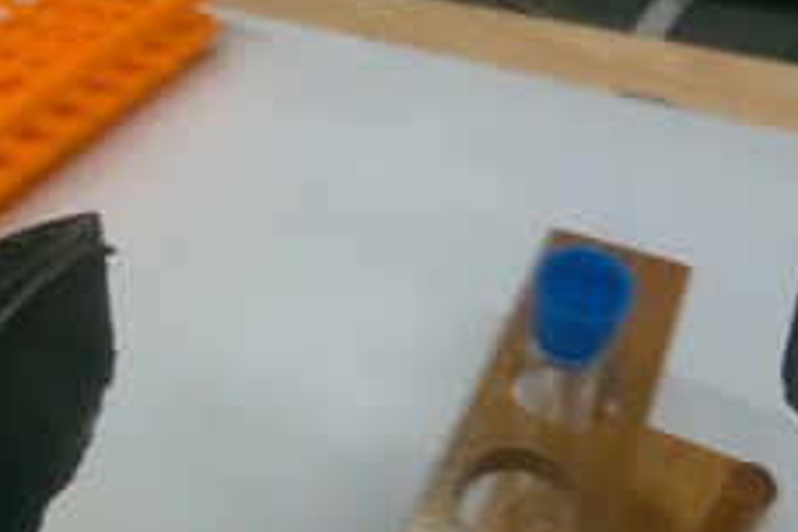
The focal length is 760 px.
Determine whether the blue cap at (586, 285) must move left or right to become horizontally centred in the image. left
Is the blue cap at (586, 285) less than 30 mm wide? yes
